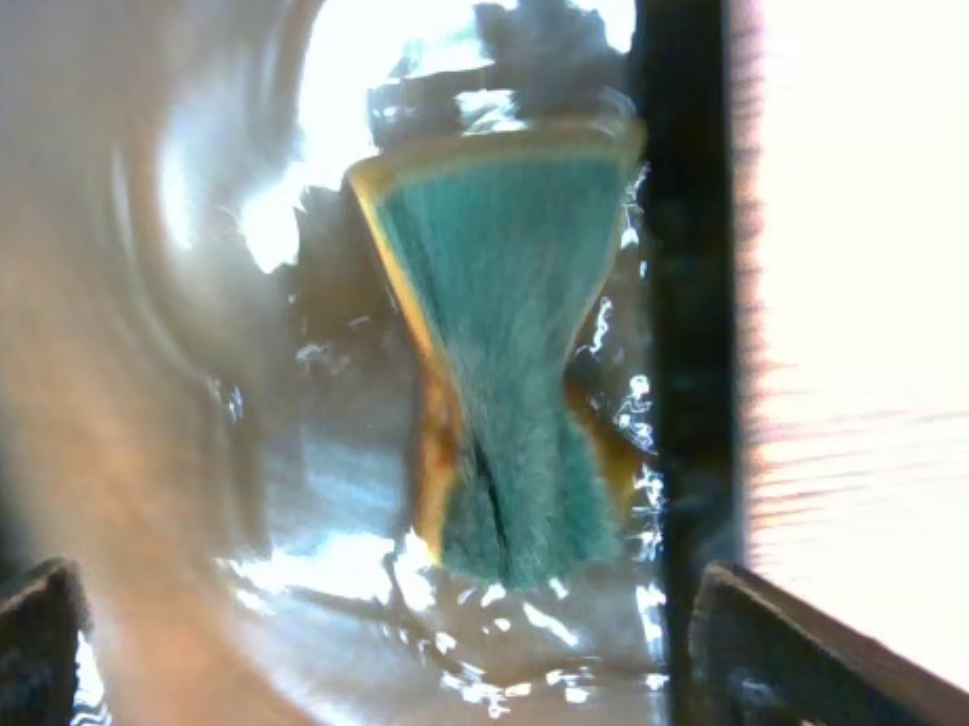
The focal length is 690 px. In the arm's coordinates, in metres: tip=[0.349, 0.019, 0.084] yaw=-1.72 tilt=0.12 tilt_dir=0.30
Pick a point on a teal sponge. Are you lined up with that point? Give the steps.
Teal sponge: pixel (510, 350)
Where the gripper would land: (407, 374)
Gap right in the image ~ 0.023 m
Gap up in the image ~ 0.017 m
Image right, in the arm's axes = (cos(yaw), sin(yaw)) = (cos(-1.72), sin(-1.72)) = (-0.149, -0.989)
Image up, in the arm's axes = (-sin(yaw), cos(yaw)) = (0.989, -0.149)
Move = gap right * image right + gap up * image up = 0.023 * (-0.149, -0.989) + 0.017 * (0.989, -0.149) = (0.013, -0.025) m
Goal = tip + move = (0.349, 0.019) + (0.013, -0.025) = (0.362, -0.006) m
Distance to move = sqrt(0.013**2 + (-0.025)**2) = 0.028 m
Lined up (within 0.02 m)? 0.028 >= 0.02, so no
